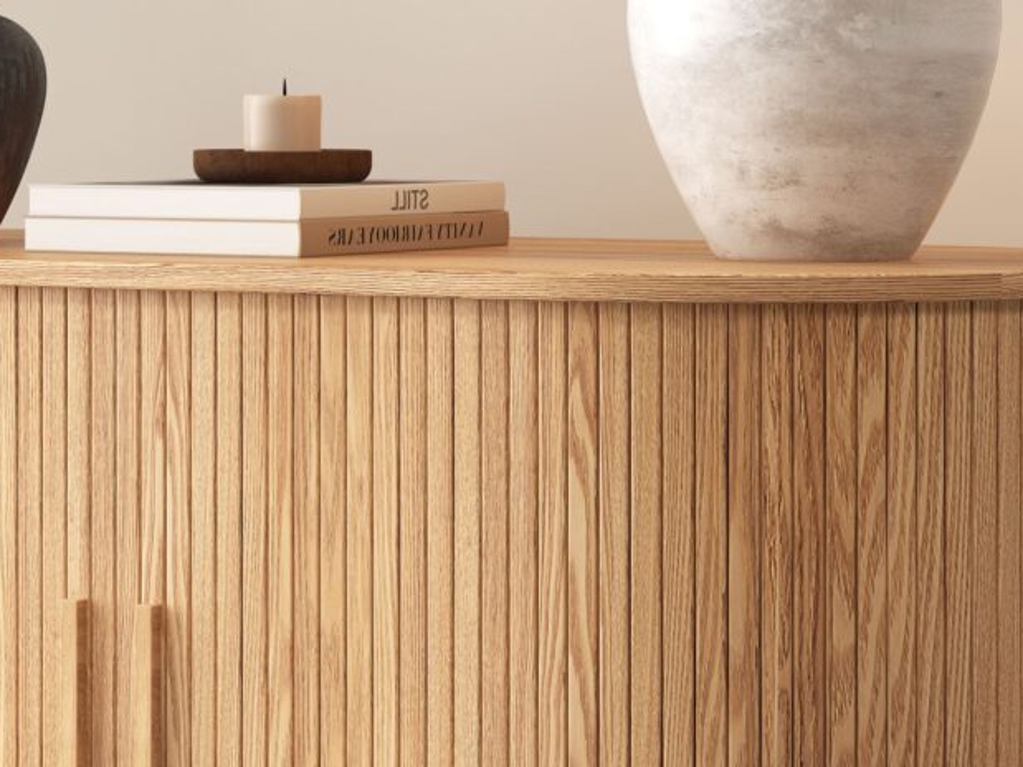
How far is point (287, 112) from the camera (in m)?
3.572
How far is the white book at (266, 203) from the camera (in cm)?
345.8
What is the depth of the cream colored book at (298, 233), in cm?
345.4
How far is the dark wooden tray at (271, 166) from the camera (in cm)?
355.2
